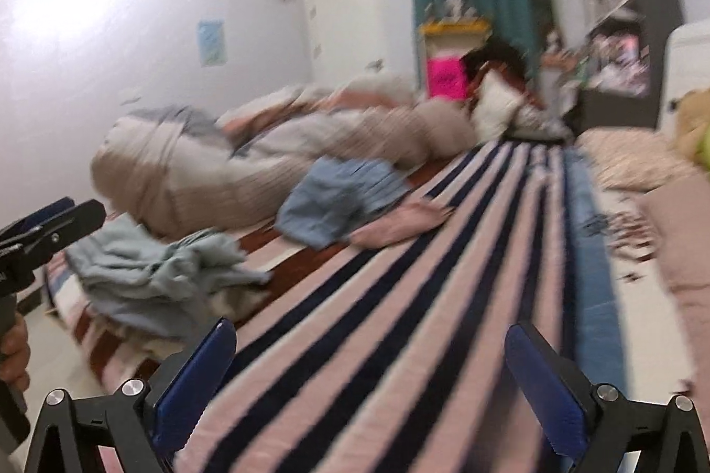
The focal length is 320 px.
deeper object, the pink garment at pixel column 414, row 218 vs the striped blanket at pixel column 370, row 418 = pink garment
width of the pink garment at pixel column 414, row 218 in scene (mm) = 63
